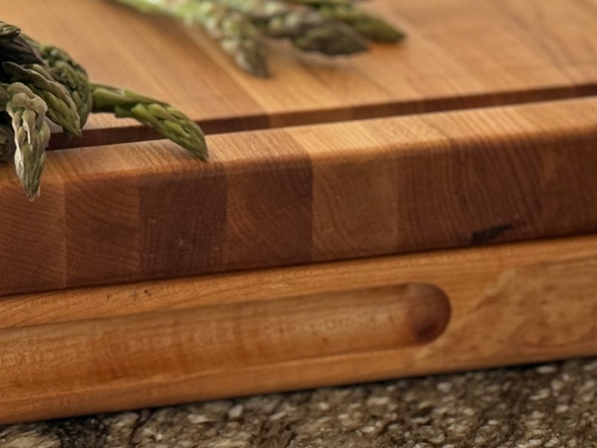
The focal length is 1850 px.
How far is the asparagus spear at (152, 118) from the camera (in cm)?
84.2
